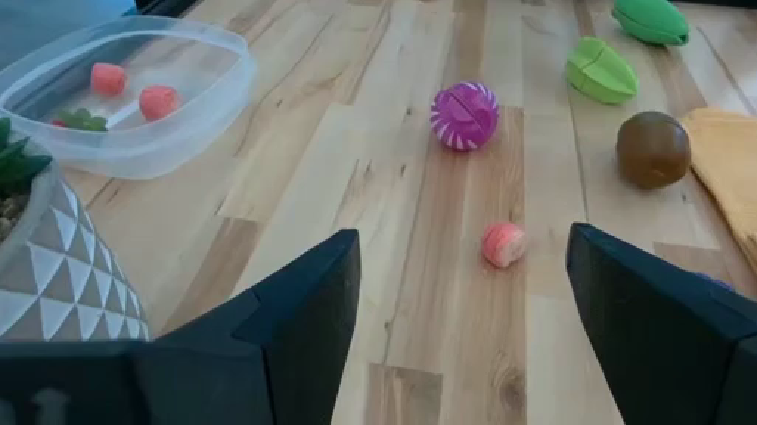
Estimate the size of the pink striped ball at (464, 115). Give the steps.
Real span ≈ 5.3 cm
Edges: (464, 81), (464, 149)
Span in pixels = 149 − 81 = 68 px
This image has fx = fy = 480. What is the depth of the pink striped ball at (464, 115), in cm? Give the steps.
Distance = focal length × real span ÷ span in pixels = 480 × 5.3 ÷ 68 = 37.4 cm
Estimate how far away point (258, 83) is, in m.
0.461
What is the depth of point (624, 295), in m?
0.081
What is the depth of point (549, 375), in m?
0.256
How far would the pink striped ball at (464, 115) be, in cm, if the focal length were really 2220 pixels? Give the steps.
Distance = focal length × real span ÷ span in pixels = 2220 × 5.3 ÷ 68 = 173.0 cm
